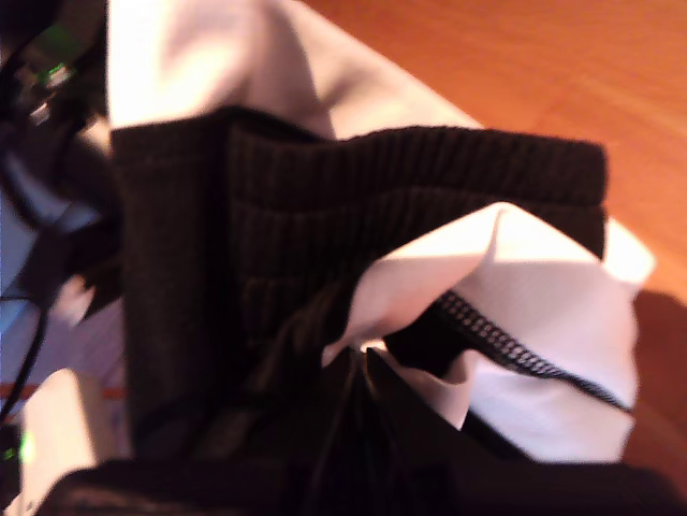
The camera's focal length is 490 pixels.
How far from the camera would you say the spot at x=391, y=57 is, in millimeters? 310 mm
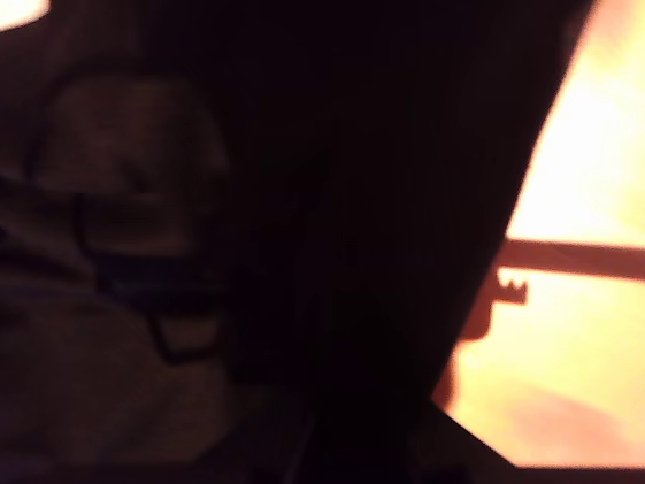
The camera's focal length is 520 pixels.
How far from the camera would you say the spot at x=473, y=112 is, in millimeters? 155 mm
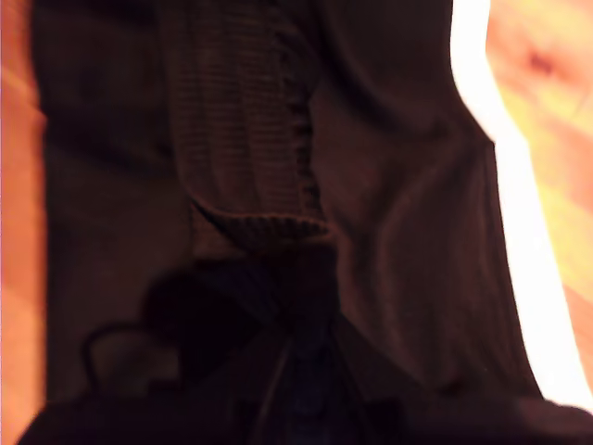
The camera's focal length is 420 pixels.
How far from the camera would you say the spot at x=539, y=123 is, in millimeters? 285 mm
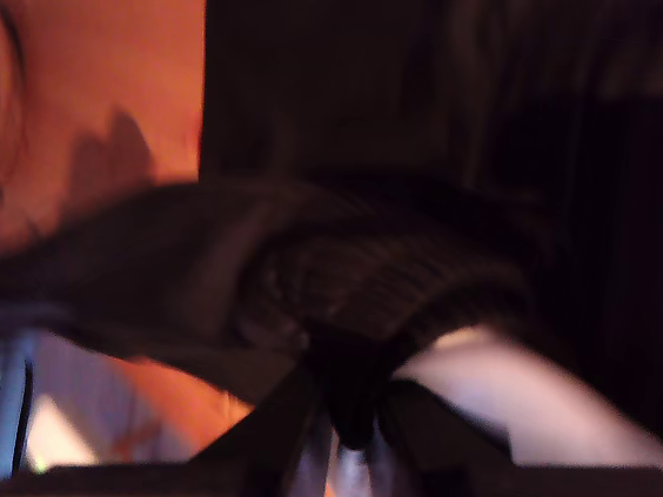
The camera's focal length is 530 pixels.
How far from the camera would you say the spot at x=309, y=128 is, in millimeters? 299 mm
